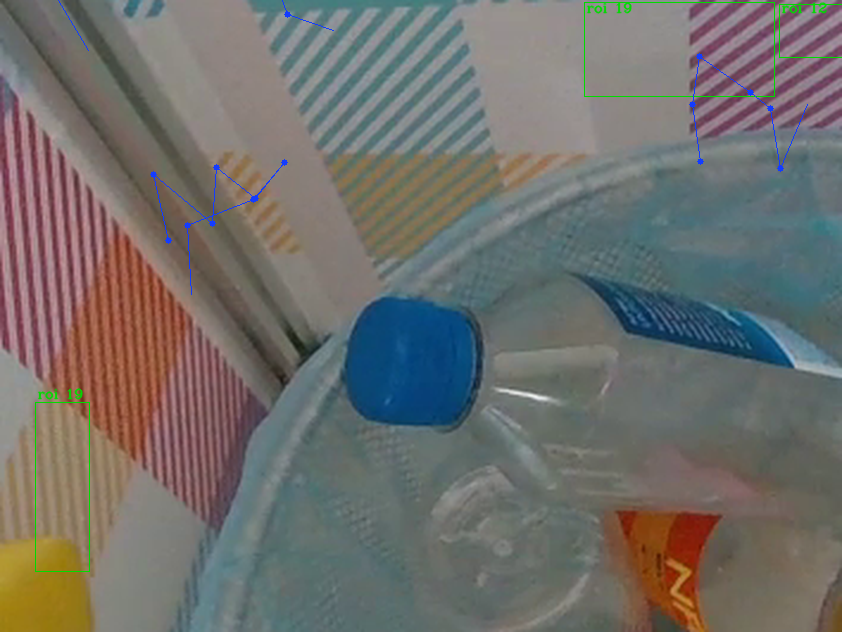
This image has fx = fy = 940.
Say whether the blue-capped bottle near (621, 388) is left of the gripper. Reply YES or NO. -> NO
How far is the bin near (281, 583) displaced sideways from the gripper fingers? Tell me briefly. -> Something like 4.8 cm to the left.
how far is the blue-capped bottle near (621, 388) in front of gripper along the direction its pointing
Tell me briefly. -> 13.0 cm ahead.
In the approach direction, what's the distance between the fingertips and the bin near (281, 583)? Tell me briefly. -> 10.0 cm.
